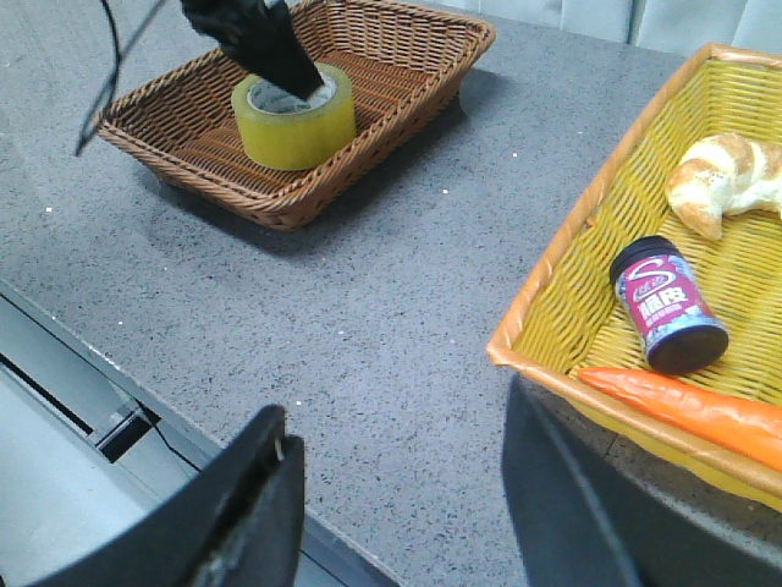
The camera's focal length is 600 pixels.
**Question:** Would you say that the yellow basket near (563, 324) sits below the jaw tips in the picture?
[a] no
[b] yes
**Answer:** a

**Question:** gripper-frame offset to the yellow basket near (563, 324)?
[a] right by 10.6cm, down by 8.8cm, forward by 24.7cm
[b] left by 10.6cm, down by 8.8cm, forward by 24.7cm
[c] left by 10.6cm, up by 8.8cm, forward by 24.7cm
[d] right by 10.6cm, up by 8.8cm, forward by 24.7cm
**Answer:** a

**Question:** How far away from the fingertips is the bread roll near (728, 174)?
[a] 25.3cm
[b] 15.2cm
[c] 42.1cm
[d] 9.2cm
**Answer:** c

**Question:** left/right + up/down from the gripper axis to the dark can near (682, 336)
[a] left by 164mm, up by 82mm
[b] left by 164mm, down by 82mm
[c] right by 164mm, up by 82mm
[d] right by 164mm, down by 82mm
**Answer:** d

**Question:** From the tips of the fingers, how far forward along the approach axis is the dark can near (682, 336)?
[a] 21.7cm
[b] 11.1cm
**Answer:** a

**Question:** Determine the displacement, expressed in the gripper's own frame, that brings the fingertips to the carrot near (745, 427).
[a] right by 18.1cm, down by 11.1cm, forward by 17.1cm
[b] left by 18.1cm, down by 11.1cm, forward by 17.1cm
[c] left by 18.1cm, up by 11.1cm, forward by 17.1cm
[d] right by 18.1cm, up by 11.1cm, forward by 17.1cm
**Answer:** a

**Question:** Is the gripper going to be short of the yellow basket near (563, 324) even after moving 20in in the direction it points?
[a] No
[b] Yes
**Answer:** a

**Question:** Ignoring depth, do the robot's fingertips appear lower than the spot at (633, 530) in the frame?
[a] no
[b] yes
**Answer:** a

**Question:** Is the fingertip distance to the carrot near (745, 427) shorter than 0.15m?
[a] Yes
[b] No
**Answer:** b

